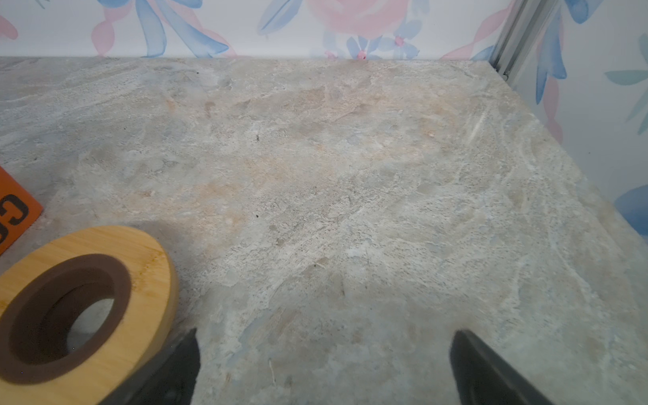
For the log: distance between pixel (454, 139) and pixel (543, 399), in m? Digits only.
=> 0.249
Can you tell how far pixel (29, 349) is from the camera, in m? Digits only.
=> 0.137
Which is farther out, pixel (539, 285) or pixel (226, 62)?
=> pixel (226, 62)
